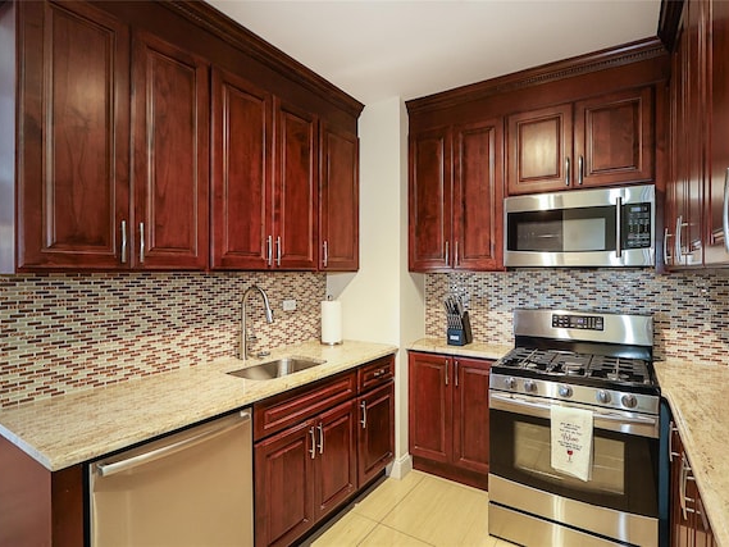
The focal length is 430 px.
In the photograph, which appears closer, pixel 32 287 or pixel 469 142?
pixel 32 287

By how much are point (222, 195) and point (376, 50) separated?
1122 mm

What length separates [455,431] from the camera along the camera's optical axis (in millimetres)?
2747

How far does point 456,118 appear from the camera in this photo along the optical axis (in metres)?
2.83

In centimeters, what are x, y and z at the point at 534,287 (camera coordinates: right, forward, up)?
(114, 284, -9)

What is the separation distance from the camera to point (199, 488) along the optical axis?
1.63 metres

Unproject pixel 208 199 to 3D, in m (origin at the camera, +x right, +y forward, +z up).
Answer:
(-0.73, 2.01, 0.35)

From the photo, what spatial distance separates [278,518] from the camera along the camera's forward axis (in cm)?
199

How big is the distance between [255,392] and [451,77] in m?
2.14

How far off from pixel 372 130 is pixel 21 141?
6.86 ft

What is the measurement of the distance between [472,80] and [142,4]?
1.82m

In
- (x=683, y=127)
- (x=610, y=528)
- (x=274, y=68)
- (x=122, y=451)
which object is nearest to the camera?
(x=122, y=451)

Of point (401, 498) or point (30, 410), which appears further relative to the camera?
point (401, 498)

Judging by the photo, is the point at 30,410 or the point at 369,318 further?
the point at 369,318

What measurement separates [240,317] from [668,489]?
2268 mm

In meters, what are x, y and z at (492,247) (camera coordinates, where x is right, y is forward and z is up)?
(0.81, 2.69, 0.16)

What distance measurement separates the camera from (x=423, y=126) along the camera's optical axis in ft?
9.72

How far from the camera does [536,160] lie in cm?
256

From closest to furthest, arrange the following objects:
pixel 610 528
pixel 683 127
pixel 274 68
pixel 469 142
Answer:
pixel 683 127, pixel 610 528, pixel 274 68, pixel 469 142

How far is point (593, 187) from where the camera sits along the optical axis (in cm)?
239

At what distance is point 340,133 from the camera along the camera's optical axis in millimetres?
2877

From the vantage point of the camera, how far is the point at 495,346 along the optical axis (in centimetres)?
288

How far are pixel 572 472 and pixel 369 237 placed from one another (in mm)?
1836
